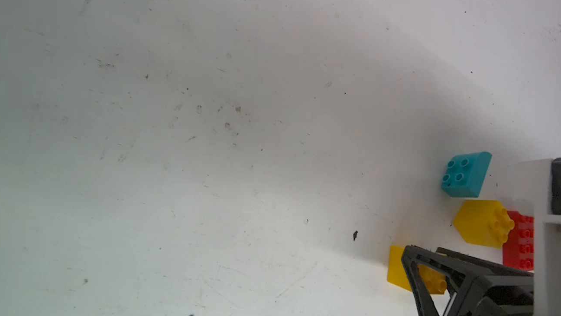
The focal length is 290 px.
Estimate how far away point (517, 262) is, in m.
0.33
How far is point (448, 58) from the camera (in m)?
0.33
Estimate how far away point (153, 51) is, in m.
0.20
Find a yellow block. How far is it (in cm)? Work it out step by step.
Position in the image: (484, 224)
Edge pixels: (479, 244), (487, 200)
Size in pixels = sqrt((487 - 479)^2 + (244 - 200)^2) = 45 px
Actual size ≈ 4.4 cm
Distance from the camera = focal length * actual size / size in pixels = 290 * 4.4 / 45 = 28.4 cm
